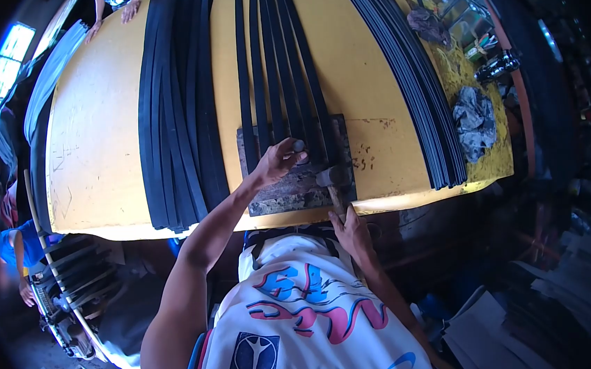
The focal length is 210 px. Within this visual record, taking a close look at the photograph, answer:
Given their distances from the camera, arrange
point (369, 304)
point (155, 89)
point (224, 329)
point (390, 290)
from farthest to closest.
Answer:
point (155, 89) > point (390, 290) > point (369, 304) > point (224, 329)

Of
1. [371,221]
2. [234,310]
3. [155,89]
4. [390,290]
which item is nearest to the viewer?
[234,310]

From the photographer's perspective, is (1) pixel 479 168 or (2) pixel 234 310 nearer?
(2) pixel 234 310

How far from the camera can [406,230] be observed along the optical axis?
139.1cm

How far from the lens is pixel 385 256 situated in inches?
52.67

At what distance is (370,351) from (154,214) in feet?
2.14

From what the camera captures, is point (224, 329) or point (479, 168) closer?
point (224, 329)

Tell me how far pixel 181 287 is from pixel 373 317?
0.943 ft

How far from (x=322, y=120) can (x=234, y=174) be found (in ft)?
0.93

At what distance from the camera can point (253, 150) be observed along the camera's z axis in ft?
1.81

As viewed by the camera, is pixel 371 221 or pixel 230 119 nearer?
pixel 230 119

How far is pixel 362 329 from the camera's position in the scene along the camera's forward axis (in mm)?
217

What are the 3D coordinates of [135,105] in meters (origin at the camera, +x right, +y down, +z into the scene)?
(-0.562, -0.283, 0.556)

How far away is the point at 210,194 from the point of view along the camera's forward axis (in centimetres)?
57.2

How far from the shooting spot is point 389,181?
58.4cm

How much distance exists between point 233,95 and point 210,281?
1023mm

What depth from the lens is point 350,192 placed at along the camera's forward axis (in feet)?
1.88

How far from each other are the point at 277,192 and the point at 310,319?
359 millimetres

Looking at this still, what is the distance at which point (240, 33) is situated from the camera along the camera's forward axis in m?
0.57

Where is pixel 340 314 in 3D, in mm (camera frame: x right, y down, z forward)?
(65, 184, 258)

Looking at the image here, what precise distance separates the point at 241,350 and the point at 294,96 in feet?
1.90

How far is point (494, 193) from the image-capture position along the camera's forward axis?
1.20m

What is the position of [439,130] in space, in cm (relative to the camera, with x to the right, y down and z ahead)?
(44.7, -17.1, 54.1)
